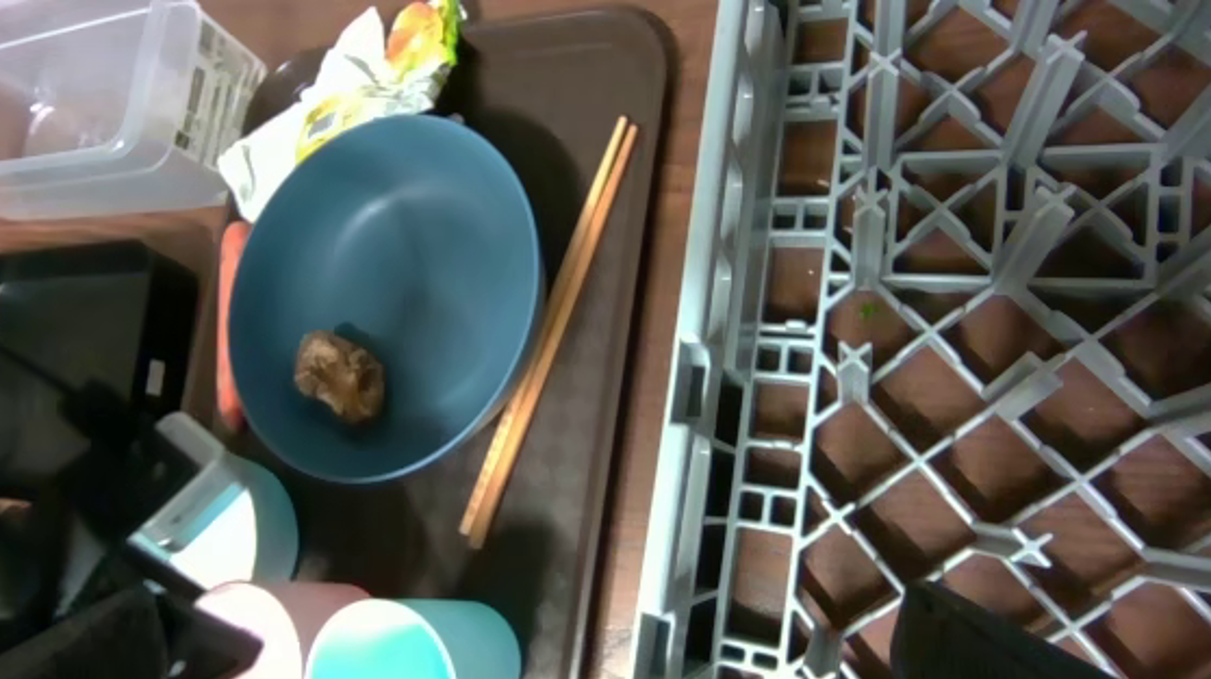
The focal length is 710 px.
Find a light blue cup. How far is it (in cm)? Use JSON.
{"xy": [415, 662], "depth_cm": 34.2}
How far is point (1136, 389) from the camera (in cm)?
26.0
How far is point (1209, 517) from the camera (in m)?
0.254
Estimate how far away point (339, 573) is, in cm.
40.9
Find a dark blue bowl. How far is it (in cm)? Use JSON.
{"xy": [391, 261], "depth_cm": 42.6}
